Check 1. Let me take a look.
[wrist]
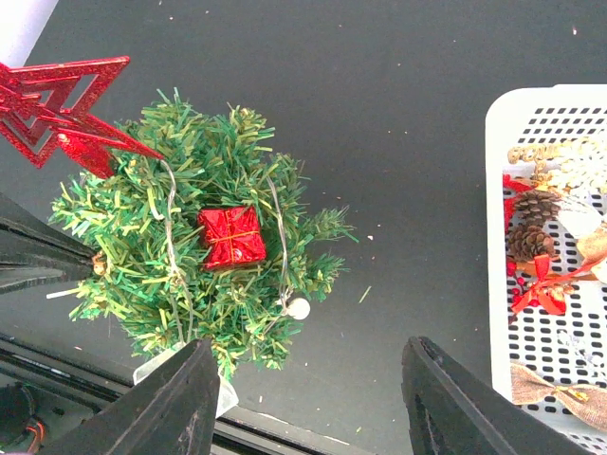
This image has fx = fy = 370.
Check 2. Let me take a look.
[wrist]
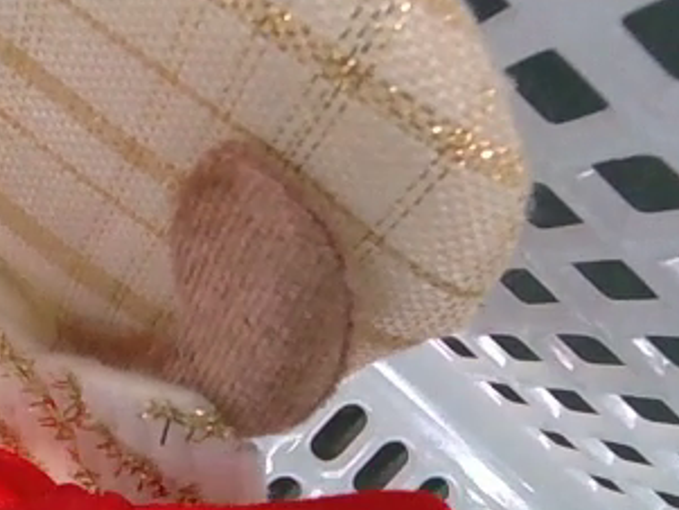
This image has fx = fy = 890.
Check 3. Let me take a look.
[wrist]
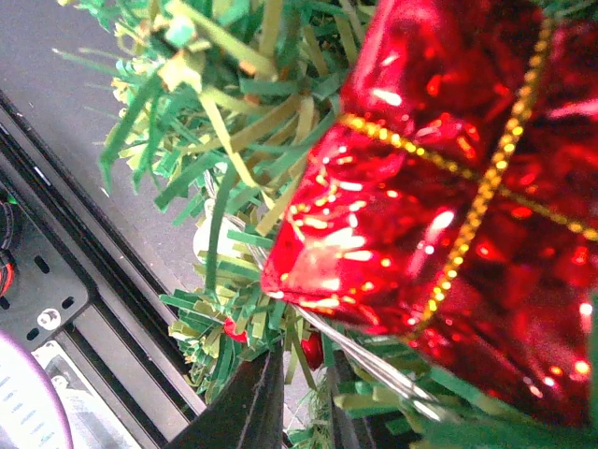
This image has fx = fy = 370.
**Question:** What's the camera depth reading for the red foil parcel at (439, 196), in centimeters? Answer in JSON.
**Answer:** {"estimate_cm": 4.8}

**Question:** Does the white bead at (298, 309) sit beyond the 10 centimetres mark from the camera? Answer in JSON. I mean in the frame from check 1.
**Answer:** {"estimate": true}

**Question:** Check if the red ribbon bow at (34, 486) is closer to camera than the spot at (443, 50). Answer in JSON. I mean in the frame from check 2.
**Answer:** {"estimate": false}

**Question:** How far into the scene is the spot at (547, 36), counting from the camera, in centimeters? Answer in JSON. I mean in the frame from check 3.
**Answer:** {"estimate_cm": 4.5}

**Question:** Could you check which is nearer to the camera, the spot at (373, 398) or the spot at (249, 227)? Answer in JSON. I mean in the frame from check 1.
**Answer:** {"estimate": "spot at (249, 227)"}

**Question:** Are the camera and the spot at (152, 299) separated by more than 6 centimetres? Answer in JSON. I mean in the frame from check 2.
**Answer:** {"estimate": true}

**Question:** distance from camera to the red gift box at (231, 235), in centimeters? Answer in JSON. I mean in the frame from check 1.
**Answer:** {"estimate_cm": 20.2}

